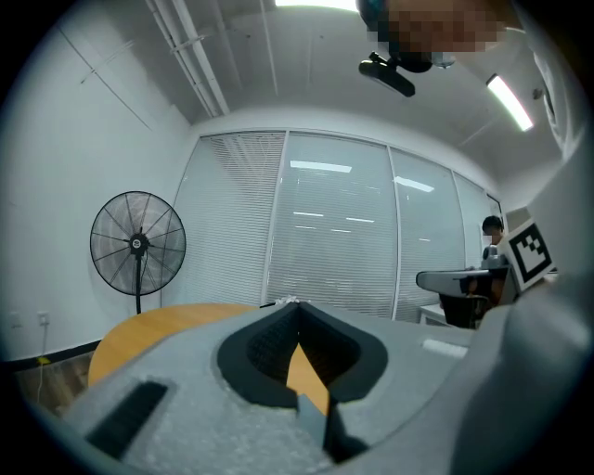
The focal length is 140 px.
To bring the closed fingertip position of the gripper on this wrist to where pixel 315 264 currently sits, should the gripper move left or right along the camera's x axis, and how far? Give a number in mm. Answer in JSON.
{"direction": "right", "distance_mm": 124}

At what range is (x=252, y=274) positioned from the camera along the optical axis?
3.439 ft

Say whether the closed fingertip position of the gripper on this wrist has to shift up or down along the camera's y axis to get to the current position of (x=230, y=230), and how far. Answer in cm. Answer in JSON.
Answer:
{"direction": "up", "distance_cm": 8.0}

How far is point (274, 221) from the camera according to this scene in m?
1.116

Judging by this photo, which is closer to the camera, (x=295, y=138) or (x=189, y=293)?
(x=189, y=293)

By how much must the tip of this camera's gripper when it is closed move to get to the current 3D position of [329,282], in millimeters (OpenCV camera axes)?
(233, 329, 935)

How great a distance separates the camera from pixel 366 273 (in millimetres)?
1054

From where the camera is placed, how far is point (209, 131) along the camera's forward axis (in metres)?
1.288

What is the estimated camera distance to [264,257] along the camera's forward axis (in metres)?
1.070

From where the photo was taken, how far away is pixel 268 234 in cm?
110.0

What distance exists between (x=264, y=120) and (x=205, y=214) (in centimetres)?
122.4

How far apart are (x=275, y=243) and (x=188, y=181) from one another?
44.81 inches

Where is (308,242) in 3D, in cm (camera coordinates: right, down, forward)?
(8.3, 7.1, 109.7)

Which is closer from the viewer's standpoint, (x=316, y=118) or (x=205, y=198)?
(x=205, y=198)

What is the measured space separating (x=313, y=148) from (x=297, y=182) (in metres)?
0.419

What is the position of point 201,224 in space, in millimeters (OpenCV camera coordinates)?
(-864, -87, 1113)

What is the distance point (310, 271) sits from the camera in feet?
3.478

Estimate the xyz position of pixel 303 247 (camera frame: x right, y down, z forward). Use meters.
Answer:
(0.039, 0.107, 1.091)

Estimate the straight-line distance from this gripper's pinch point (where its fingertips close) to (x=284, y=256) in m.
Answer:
0.983

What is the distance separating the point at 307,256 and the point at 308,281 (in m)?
0.195

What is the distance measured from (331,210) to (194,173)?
1.428m

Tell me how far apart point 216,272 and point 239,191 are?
72.4 centimetres

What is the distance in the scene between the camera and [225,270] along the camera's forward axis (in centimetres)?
105.0

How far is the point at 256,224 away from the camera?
1.117 meters

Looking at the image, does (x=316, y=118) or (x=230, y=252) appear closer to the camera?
(x=230, y=252)
